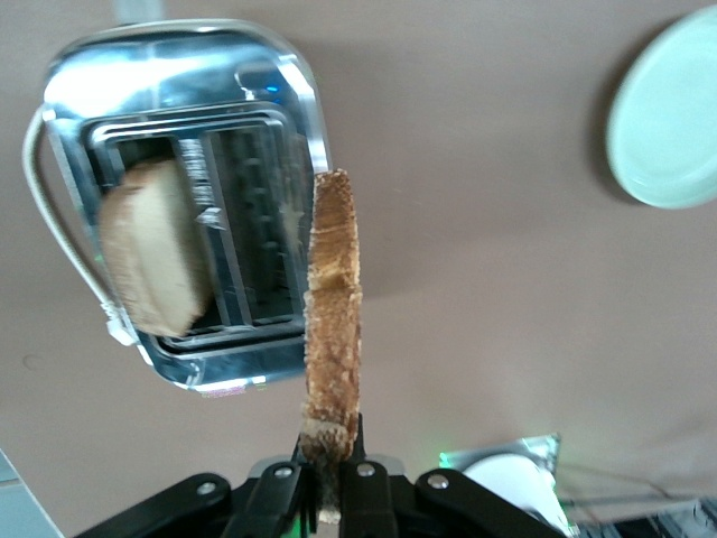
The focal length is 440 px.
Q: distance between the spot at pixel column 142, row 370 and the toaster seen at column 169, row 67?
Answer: They're about 16.1 inches apart.
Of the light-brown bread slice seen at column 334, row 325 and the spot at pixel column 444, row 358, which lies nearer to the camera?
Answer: It's the light-brown bread slice seen at column 334, row 325.
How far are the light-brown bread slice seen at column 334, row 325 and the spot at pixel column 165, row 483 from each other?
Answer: About 24.9 inches.
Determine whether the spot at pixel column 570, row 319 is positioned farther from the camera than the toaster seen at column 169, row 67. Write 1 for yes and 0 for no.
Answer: 1
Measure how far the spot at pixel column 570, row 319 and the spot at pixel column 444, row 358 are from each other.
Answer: Roughly 7.0 inches.
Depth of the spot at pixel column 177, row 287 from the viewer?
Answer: 10.7 inches or so.
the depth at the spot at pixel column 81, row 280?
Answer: Estimated at 18.3 inches.
